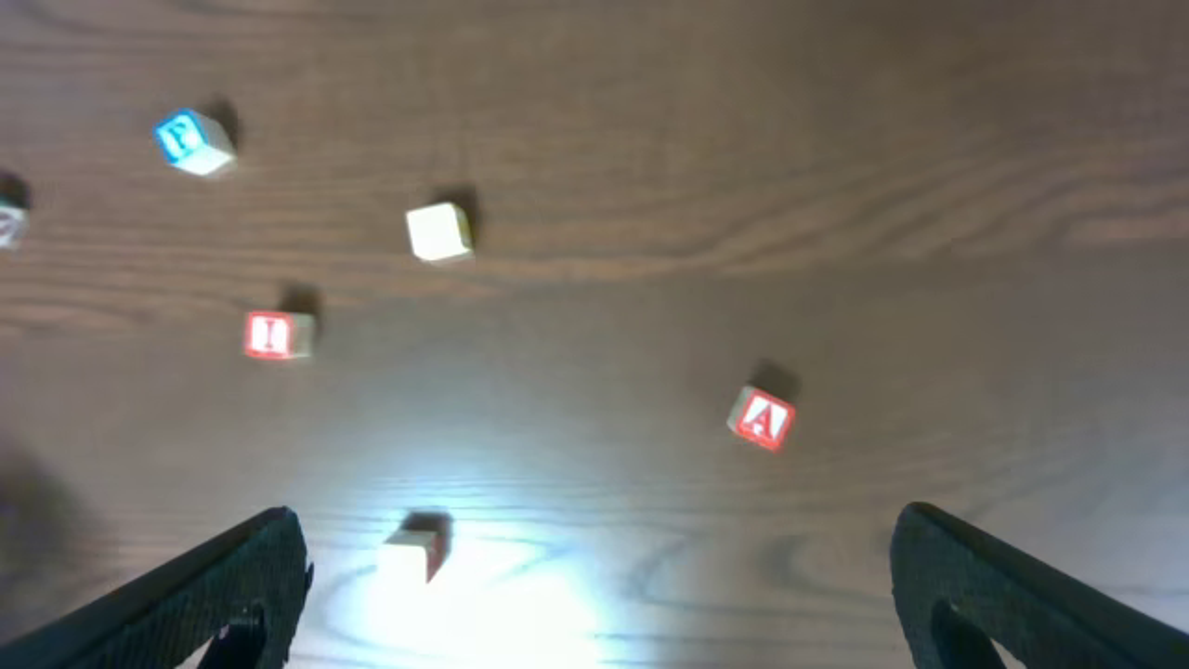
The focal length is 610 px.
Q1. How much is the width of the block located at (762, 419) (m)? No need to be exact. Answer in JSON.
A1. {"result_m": 0.04}

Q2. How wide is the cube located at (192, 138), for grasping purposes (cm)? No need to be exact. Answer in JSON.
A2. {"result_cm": 4}

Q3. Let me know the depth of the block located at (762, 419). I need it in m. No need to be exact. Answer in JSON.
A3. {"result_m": 0.38}

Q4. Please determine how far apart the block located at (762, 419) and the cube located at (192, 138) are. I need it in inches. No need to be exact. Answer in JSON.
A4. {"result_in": 17}

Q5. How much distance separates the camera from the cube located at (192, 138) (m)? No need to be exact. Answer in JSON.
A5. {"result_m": 0.40}

